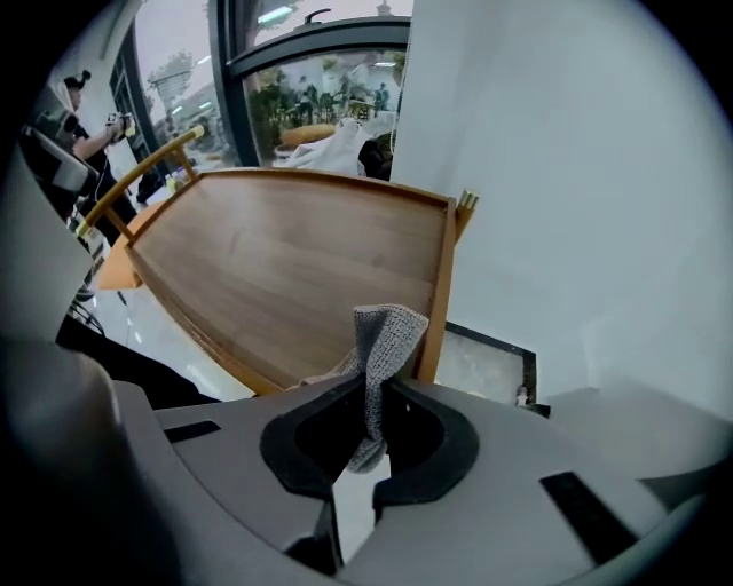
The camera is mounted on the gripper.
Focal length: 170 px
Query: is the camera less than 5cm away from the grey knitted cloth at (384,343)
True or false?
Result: False.
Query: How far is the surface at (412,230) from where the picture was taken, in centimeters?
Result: 20.0cm.
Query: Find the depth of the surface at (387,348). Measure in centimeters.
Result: The surface at (387,348) sits about 9.7cm away.
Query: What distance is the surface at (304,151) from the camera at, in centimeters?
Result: Close to 56.8cm.
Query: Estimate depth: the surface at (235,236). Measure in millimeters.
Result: Depth: 190mm.
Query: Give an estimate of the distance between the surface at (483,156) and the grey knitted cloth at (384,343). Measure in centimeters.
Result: Best guess: 41.1cm.
